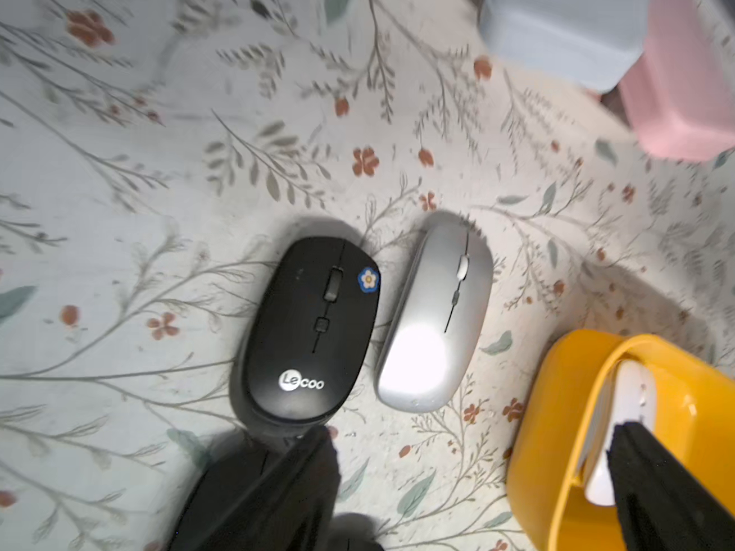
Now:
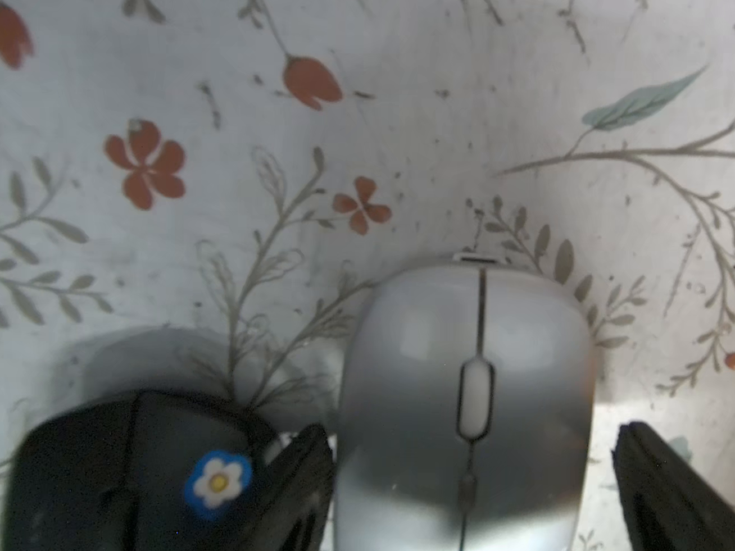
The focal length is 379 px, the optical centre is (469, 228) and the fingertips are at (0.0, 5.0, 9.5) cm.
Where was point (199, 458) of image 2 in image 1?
[364, 268]
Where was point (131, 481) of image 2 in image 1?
[341, 267]
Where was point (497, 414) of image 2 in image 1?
[468, 274]
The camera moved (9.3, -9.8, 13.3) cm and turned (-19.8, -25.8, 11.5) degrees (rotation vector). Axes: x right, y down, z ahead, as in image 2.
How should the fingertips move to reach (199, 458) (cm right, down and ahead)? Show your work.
In image 1: (364, 268)
Lens distortion: small
With the camera's turn undone = (364, 268) rotated by (19.8, 25.8, -11.5) degrees = (535, 137)
Shift in x = 535 - 199 = 336 px
Pixels from centre = 535 - 469 = 66 px
Depth = (focal length × move right - pixels from centre × move ahead) / shift = (379 × 9.3 - 66 × 13.3) / 336 = (3524.7 - 877.8) / 336 = 2646.9 / 336 = 7.9 cm
Right of the camera ≈ -5.6 cm
Down from the camera ≈ 4.5 cm
Offset = (right, down, depth) - fingertips = (-5.6, 4.5, 7.9) - (0.0, 5.0, 9.5) = (-5.6, -0.5, -1.6) cm
Between the fingers? no
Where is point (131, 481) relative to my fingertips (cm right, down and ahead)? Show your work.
In image 1: (341, 267)
Lens distortion: small
With the camera's turn undone = (341, 267) rotated by (19.8, 25.8, -11.5) degrees = (513, 141)
Shift in x = 513 - 131 = 382 px
Pixels from centre = 513 - 469 = 44 px
Depth = (focal length × move right - pixels from centre × move ahead) / shift = (379 × 9.3 - 44 × 13.3) / 382 = (3524.7 - 585.2) / 382 = 2939.5 / 382 = 7.7 cm
Right of the camera ≈ -6.9 cm
Down from the camera ≈ 4.8 cm
Offset = (right, down, depth) - fingertips = (-6.9, 4.8, 7.7) - (0.0, 5.0, 9.5) = (-6.9, -0.2, -1.8) cm
Between the fingers? no
